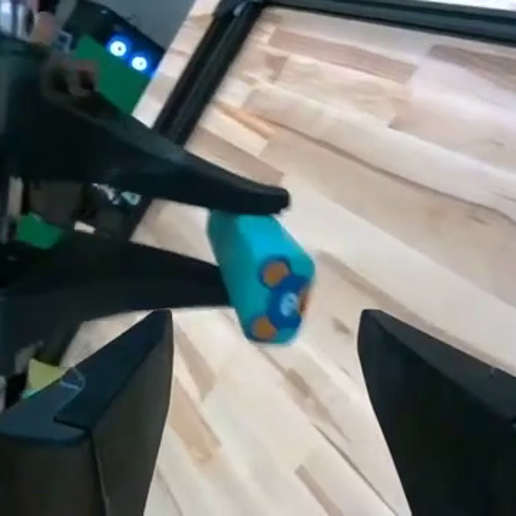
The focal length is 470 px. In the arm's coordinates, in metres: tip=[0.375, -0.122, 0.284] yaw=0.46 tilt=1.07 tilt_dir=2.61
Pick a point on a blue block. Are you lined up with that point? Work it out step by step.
Blue block: at (265, 263)
Where the gripper would land, going straight down: (291, 337)
Offset right in the picture ≈ 0.001 m
Offset up in the picture ≈ 0.016 m
Picture right, in the arm's axes = (cos(yaw), sin(yaw)) = (cos(0.46), sin(0.46)) = (0.896, 0.444)
Picture up, in the arm's axes = (-sin(yaw), cos(yaw)) = (-0.444, 0.896)
Move = offset right × picture right + offset up × picture up = 0.001 × (0.896, 0.444) + 0.016 × (-0.444, 0.896) = (-0.006, 0.015) m
New position = tip + move = (0.375, -0.122) + (-0.006, 0.015) = (0.369, -0.107) m
Length of the move = √((-0.006)² + 0.015²) = 0.016 m
Lined up (within 0.02 m)? 0.016 < 0.02, so yes
